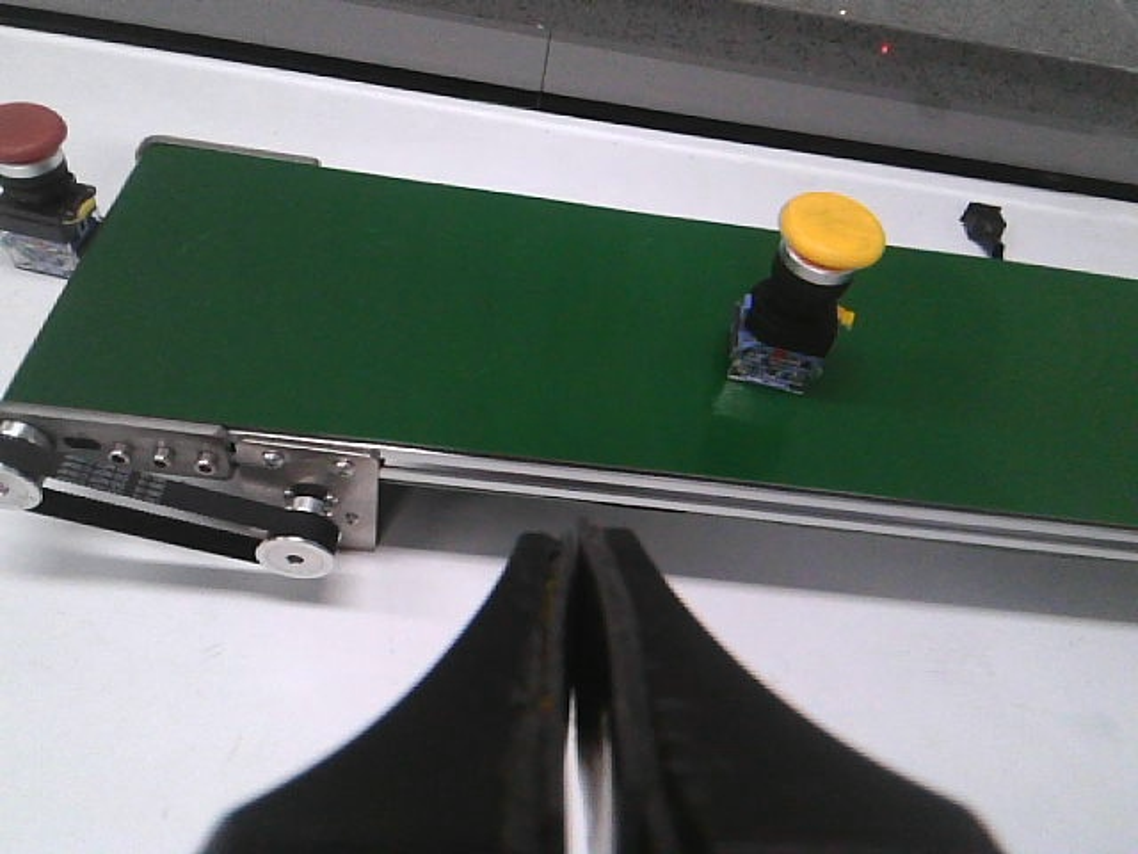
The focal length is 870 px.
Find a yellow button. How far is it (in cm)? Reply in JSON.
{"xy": [831, 230], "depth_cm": 30.2}
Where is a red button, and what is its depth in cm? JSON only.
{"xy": [32, 132], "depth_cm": 37.6}
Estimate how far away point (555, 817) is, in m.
0.065
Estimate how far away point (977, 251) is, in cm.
55.3
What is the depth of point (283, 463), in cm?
31.1
